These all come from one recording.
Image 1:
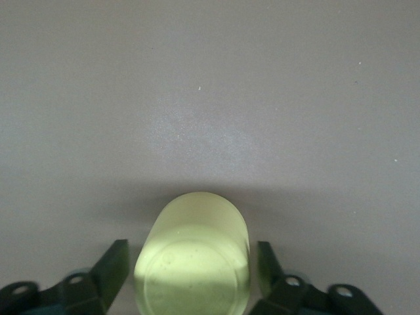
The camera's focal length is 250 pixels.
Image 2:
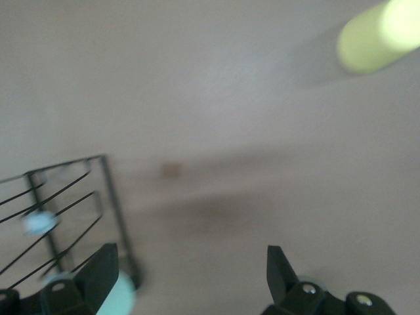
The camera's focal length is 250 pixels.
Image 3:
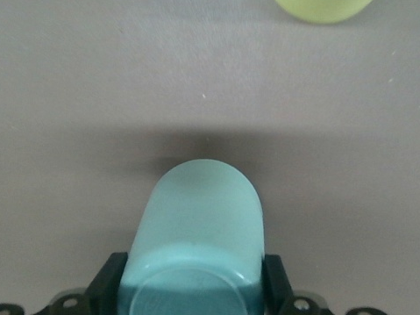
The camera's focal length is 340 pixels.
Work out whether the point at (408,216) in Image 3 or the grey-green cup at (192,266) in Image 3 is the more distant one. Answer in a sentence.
The point at (408,216) in Image 3 is further.
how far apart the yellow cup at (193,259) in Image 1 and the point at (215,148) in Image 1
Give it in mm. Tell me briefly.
Straight line: 104 mm.
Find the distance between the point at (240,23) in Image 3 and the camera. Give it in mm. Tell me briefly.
Estimated at 201 mm.
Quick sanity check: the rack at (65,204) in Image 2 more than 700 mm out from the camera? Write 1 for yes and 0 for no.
0
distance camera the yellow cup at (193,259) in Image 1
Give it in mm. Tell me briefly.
Depth: 115 mm.
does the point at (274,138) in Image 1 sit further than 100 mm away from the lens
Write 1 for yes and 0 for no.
1
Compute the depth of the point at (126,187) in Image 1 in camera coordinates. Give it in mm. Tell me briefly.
Somewhere near 203 mm.
